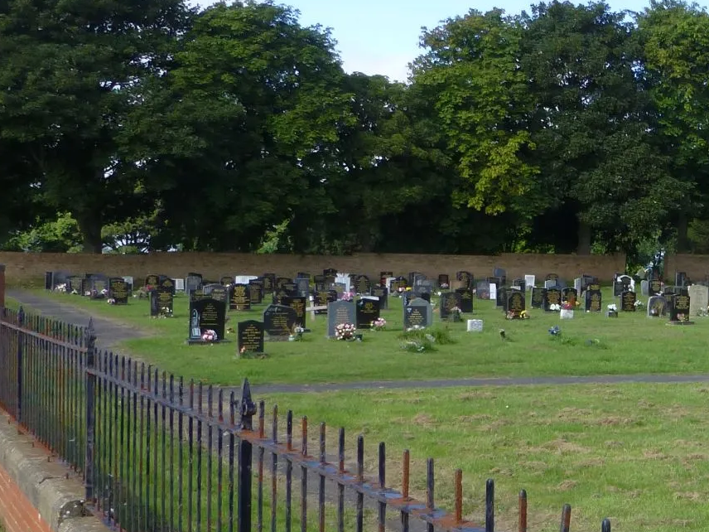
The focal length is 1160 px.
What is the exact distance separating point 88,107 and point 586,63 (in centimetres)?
2239

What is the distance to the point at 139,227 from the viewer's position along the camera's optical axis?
56.9 meters

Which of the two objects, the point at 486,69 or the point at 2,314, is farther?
the point at 486,69

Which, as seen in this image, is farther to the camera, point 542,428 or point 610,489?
point 542,428

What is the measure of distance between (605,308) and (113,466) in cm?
2915

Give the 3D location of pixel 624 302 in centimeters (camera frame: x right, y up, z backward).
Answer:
(790, -107, -3352)

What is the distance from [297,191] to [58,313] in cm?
1926

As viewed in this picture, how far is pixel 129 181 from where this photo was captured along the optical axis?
4787 centimetres

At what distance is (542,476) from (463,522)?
6.66 meters

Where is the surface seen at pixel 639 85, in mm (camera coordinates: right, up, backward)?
(13650, 8638, -55144)

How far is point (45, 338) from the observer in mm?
7818

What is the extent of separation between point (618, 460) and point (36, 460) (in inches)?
201

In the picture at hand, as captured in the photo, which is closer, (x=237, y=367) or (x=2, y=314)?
(x=2, y=314)

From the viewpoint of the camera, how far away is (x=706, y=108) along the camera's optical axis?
54187 mm

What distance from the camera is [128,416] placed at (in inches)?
229

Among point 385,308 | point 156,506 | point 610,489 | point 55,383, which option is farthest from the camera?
point 385,308

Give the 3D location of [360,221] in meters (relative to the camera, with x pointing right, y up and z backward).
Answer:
(0.31, 1.97, -52.49)

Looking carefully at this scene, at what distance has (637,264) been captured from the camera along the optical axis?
200 ft

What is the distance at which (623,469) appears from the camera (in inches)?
380

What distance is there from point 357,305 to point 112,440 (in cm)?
1874

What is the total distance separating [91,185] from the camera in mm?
47616

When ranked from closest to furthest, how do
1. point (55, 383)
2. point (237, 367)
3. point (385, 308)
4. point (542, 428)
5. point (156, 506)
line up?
1. point (156, 506)
2. point (55, 383)
3. point (542, 428)
4. point (237, 367)
5. point (385, 308)

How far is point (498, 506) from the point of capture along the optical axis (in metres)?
8.21
